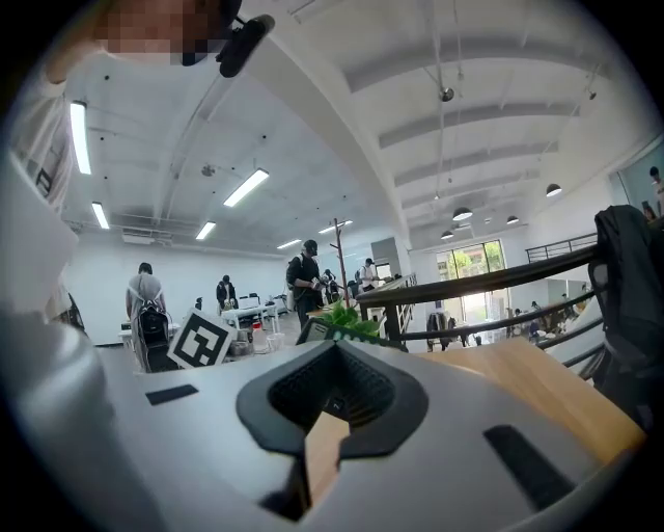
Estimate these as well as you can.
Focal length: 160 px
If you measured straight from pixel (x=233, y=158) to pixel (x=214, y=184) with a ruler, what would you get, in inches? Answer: I get 39.6in.
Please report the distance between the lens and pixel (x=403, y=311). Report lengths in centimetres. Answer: 201.3cm from the camera.
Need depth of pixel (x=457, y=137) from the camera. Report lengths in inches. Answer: Maybe 95.7in.
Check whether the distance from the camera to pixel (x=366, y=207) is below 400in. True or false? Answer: true
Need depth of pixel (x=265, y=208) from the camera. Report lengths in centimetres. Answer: I'd say 457.9cm.
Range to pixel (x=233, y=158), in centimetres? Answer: Close to 242.4cm.
